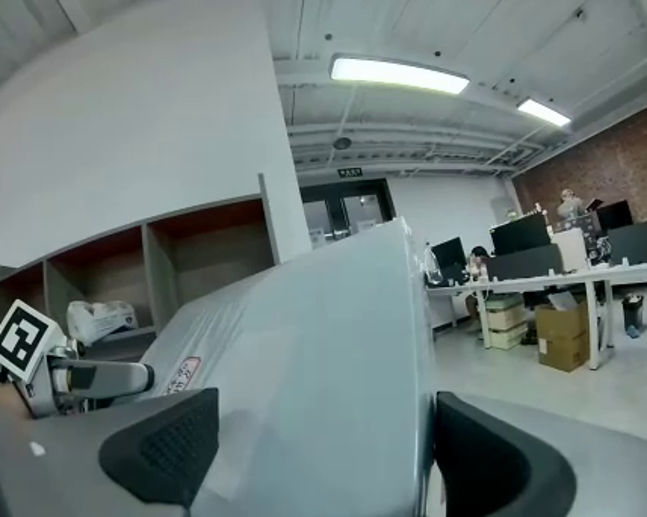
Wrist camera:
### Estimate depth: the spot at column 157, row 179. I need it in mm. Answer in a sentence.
The spot at column 157, row 179 is at a depth of 536 millimeters.

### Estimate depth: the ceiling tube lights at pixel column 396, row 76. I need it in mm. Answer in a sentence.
The ceiling tube lights at pixel column 396, row 76 is at a depth of 1393 millimeters.

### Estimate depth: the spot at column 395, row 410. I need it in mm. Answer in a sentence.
The spot at column 395, row 410 is at a depth of 56 millimeters.

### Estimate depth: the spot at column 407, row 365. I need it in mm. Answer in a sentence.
The spot at column 407, row 365 is at a depth of 66 millimeters.

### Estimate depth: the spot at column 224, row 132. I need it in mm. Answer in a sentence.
The spot at column 224, row 132 is at a depth of 592 millimeters.

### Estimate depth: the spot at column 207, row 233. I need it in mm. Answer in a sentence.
The spot at column 207, row 233 is at a depth of 529 millimeters.

